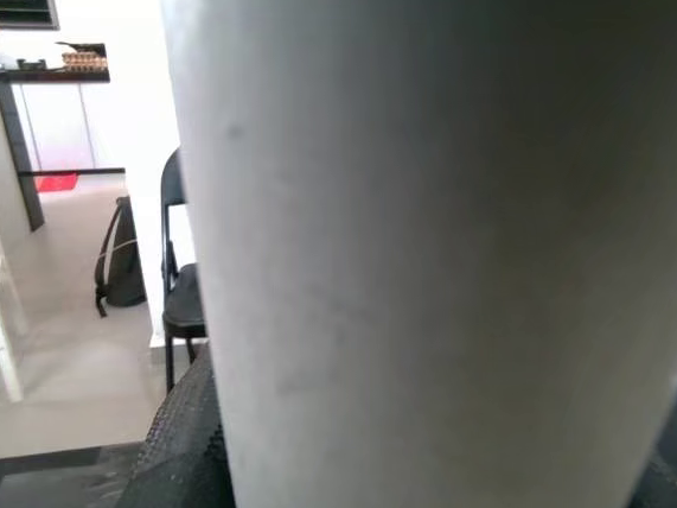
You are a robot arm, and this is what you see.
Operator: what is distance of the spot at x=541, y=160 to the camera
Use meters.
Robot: 0.045
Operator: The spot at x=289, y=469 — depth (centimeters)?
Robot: 6.2
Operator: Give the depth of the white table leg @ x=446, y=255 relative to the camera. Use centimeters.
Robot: 4.9
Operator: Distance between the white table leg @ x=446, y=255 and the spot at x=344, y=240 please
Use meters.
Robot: 0.011
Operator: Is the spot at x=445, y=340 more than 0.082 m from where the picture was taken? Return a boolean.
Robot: false
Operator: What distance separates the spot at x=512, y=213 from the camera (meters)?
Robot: 0.047
